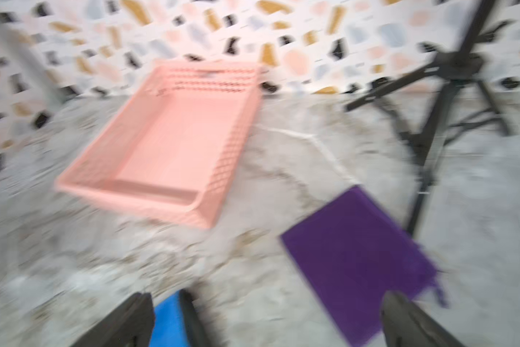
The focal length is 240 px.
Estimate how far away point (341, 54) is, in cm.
51.4
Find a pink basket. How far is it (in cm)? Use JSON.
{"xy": [156, 167], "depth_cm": 48.9}
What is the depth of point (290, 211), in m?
0.40
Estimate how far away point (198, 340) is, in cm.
28.6
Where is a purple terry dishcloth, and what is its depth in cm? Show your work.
Location: (357, 256)
Edges: (317, 294), (404, 232)
Span in the image = sqrt((404 - 317)^2 + (294 - 232)^2) = 107 px
True span ≈ 14.1 cm
Distance = focal length * true span / span in the image = 240 * 14.1 / 107 = 31.6 cm
